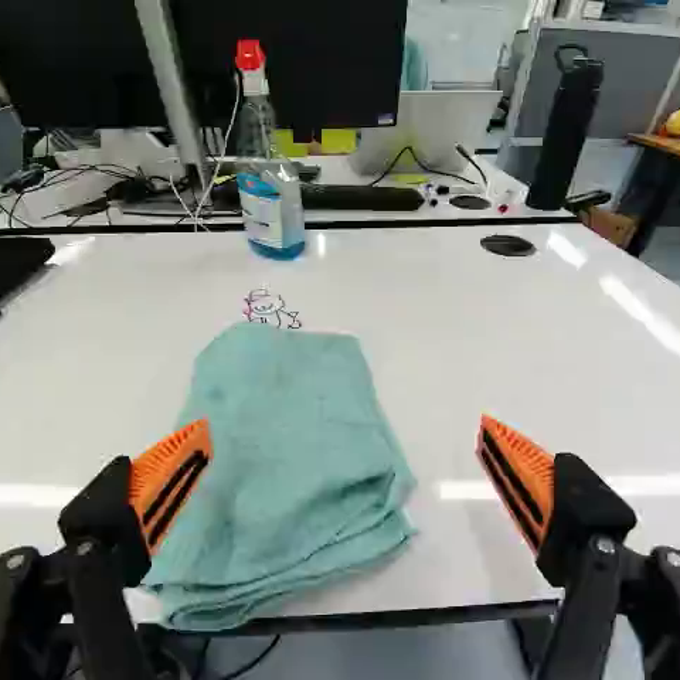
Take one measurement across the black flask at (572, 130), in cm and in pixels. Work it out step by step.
Real size ≈ 7.3 cm
Edges: (548, 125), (587, 133)
Apparent size = sqrt((587 - 548)^2 + (133 - 125)^2) = 40 px
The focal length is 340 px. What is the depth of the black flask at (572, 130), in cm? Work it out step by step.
Distance from the camera = focal length * real size / apparent size = 340 * 7.3 / 40 = 62.0 cm
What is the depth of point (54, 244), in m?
0.59
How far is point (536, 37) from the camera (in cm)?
140.0
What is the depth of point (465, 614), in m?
0.20
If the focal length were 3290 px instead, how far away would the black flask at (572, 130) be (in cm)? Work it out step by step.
Distance from the camera = focal length * real size / apparent size = 3290 * 7.3 / 40 = 600.4 cm
